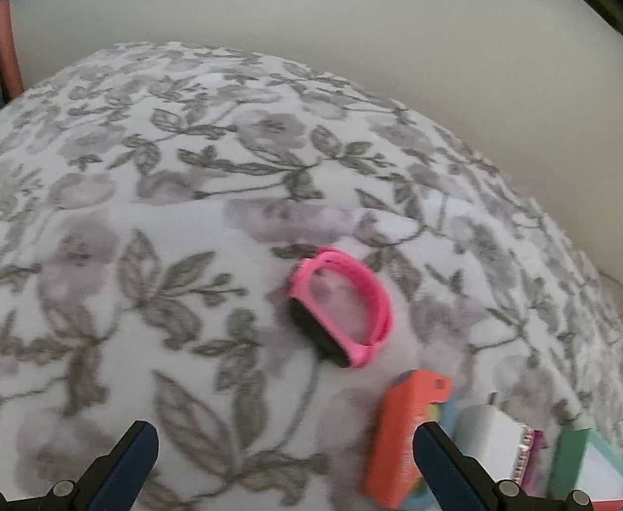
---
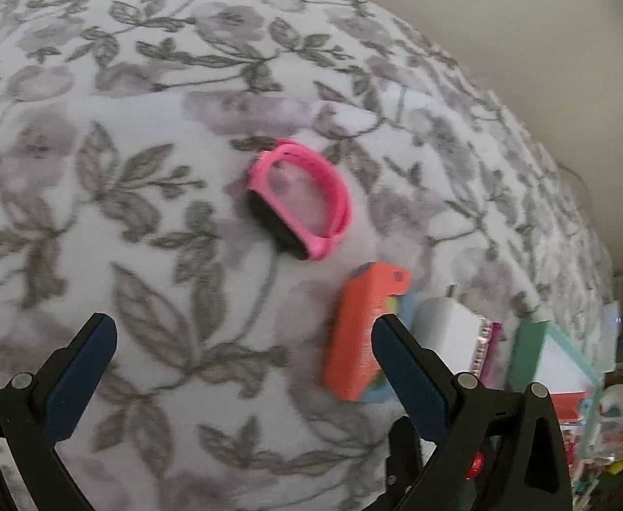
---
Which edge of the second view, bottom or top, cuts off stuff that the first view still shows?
top

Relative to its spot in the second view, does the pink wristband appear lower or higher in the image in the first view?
lower

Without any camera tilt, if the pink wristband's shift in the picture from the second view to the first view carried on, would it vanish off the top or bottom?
bottom

